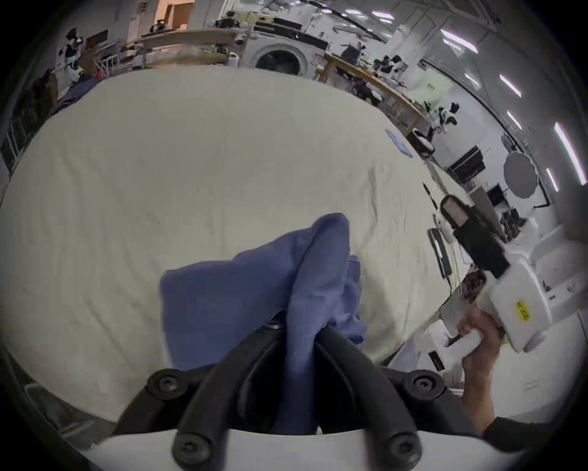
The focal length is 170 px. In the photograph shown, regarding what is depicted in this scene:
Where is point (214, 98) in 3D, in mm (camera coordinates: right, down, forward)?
(-220, -381, 354)

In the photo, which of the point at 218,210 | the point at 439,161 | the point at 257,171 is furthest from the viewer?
the point at 439,161

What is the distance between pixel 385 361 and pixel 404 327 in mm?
85

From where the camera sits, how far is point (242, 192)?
0.885 ft

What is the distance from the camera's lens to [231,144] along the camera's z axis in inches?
11.88

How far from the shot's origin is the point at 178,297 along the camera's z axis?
0.577 feet

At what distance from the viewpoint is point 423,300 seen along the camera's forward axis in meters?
0.330

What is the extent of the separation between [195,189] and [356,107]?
89.2 centimetres

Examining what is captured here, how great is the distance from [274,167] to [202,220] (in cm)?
16.8

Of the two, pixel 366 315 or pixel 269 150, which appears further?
pixel 269 150

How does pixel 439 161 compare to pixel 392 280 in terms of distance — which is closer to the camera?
pixel 392 280

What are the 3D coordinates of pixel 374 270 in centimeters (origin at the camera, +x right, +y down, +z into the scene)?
(15.2, 6.5, 30.6)

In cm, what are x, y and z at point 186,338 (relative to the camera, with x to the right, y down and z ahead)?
(-12.4, 11.8, 15.4)

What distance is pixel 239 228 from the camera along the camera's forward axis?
24.5 centimetres

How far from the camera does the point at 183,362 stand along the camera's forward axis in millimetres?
136

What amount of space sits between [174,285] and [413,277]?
46.4cm

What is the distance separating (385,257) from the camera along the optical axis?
330 mm

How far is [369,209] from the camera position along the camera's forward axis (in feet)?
1.217

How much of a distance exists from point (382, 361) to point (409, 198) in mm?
478

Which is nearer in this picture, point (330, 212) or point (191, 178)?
point (191, 178)

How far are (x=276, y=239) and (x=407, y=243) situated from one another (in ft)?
1.111

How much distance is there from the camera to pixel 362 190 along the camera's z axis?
0.390 metres

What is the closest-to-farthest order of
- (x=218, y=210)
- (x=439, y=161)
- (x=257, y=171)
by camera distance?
1. (x=218, y=210)
2. (x=257, y=171)
3. (x=439, y=161)
